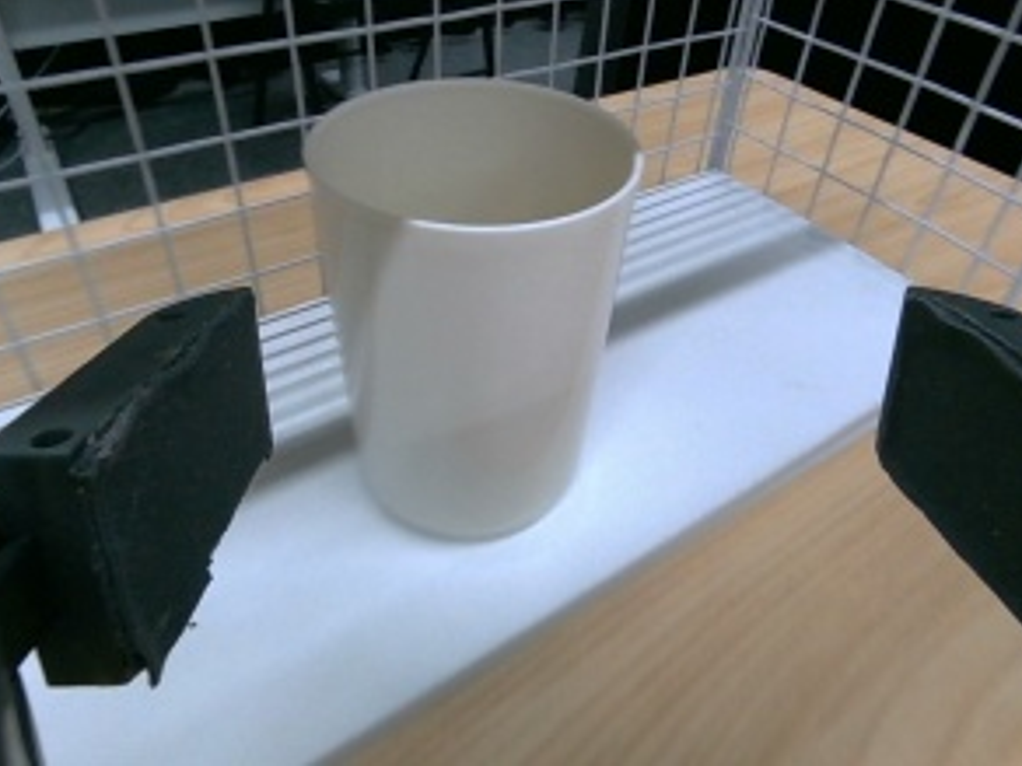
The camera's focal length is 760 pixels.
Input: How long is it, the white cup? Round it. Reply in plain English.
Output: The estimate for the length of the white cup is 5 inches.
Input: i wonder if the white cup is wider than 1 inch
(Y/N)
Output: Y
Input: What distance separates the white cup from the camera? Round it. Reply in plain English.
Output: Seen from the camera, the white cup lies at a depth of 8 inches.
